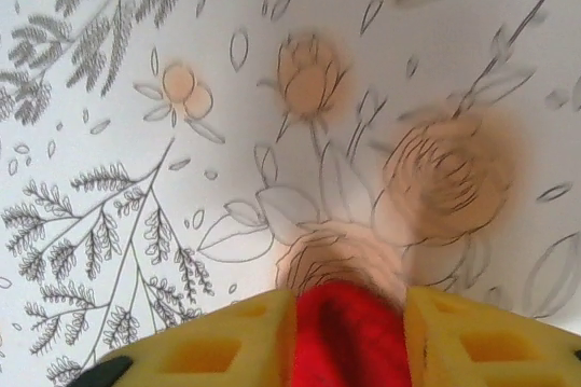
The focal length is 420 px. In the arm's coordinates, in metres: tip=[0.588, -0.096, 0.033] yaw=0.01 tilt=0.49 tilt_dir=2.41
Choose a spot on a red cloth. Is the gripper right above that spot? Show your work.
Red cloth: pixel (350, 356)
Spot straight below the gripper: (365, 287)
Gap right in the picture: about -0.003 m
Gap up in the picture: about -0.017 m
Picture right, in the arm's axes = (cos(yaw), sin(yaw)) = (cos(0.01), sin(0.01)) = (1.000, 0.010)
Picture up, in the arm's axes = (-sin(yaw), cos(yaw)) = (-0.010, 1.000)
Move = gap right * picture right + gap up * picture up = -0.003 * (1.000, 0.010) + (-0.017) * (-0.010, 1.000) = (-0.003, -0.017) m
New position = tip + move = (0.588, -0.096) + (-0.003, -0.017) = (0.585, -0.113) m
Distance to move = sqrt((-0.003)^2 + (-0.017)^2) = 0.017 m
Lined up (within 0.02 m)? 0.017 < 0.02, so yes
